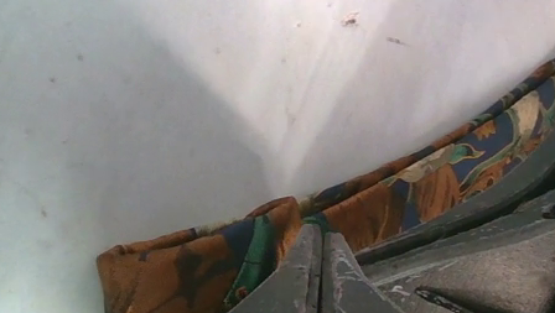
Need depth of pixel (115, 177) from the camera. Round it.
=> 14 cm
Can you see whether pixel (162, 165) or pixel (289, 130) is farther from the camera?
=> pixel (289, 130)
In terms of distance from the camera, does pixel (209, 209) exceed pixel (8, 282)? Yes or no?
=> yes
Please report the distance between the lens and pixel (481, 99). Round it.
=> 28 cm
